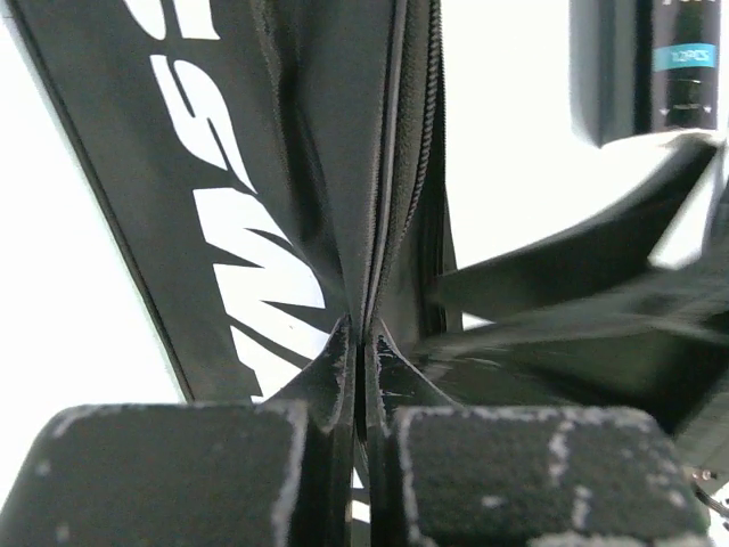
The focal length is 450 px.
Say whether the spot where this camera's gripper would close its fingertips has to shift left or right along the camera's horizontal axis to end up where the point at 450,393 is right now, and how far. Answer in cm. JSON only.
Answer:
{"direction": "right", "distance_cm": 3.2}

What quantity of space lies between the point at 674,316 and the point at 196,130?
20.0 cm

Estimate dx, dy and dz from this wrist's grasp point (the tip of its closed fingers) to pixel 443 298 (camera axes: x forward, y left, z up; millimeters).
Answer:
(58, -37, 8)

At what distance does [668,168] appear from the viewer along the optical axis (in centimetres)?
17.5

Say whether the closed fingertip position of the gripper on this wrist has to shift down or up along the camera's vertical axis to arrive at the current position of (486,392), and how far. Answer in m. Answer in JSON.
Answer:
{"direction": "down", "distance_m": 0.023}

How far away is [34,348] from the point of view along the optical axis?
183mm

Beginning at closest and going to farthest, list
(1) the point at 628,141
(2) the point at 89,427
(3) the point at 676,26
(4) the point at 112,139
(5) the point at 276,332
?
(2) the point at 89,427 → (4) the point at 112,139 → (5) the point at 276,332 → (3) the point at 676,26 → (1) the point at 628,141

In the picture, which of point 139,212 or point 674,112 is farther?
point 674,112

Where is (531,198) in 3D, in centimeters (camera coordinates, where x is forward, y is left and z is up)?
(29.9, -11.0, 5.3)

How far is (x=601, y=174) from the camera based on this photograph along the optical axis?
327 mm

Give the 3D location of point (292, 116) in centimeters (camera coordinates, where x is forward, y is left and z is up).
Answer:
(19.5, 3.4, 7.1)

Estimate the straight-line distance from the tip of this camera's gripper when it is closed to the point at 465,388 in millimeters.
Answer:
43

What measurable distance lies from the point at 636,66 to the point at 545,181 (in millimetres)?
88

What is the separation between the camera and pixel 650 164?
1.149 ft

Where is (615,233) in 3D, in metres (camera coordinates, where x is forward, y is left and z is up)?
(0.182, -0.102, 0.018)

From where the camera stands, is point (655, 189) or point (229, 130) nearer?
point (655, 189)

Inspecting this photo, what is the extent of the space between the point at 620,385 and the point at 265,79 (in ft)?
0.594

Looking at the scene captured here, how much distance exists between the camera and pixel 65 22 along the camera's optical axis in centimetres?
18.1

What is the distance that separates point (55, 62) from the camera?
0.185 metres

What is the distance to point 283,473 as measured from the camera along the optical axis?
0.106 ft

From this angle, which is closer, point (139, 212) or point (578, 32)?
point (139, 212)

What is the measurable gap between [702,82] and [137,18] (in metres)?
0.312

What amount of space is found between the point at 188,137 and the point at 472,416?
0.685ft

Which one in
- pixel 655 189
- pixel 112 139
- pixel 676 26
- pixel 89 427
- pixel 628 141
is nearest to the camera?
pixel 89 427

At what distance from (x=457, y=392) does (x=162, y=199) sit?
16.3 cm

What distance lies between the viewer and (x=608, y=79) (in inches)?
11.98

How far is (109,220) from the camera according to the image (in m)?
0.204
